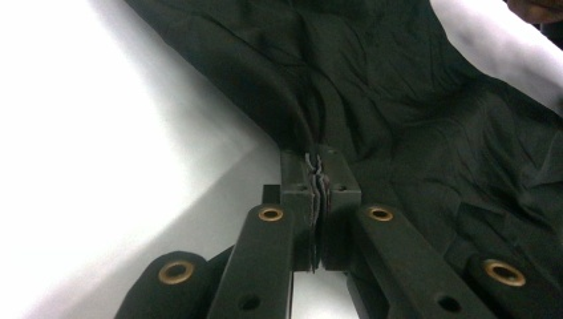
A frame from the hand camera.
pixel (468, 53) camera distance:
26.1 centimeters
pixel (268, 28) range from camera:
19.1 centimeters
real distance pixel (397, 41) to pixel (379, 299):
21.6 centimeters
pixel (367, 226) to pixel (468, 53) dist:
26.8 centimeters
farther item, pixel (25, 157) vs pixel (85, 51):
pixel (85, 51)
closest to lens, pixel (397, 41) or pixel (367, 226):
pixel (367, 226)
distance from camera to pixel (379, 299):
6.6 centimeters
